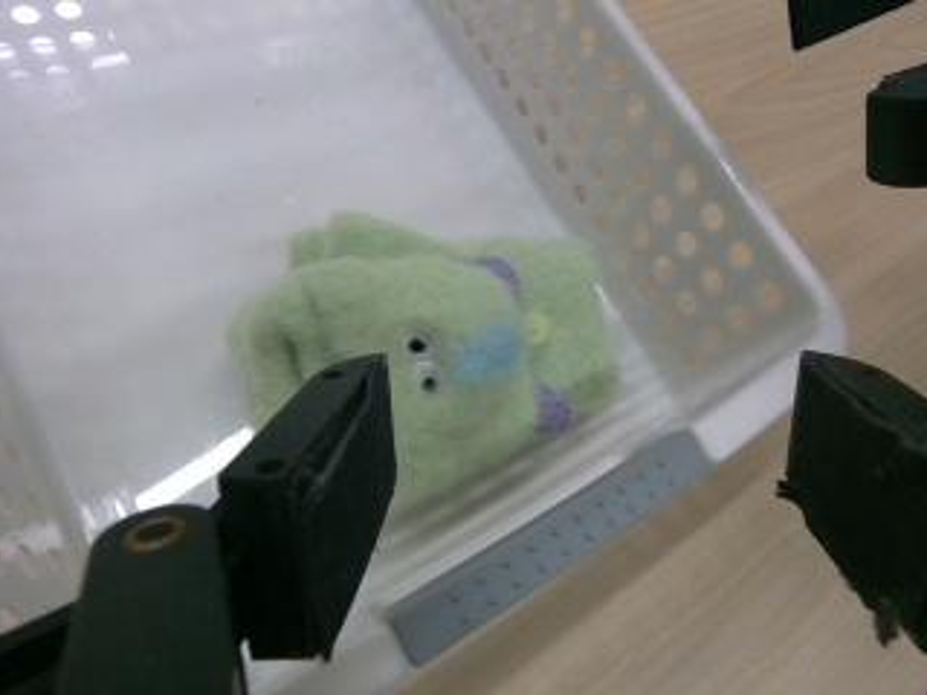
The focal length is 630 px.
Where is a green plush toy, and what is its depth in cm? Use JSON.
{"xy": [479, 311], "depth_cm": 17.0}
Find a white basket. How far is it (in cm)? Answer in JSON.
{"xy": [163, 131], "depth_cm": 22.5}
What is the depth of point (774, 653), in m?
0.218
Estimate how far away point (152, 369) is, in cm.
19.4
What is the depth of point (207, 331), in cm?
20.4
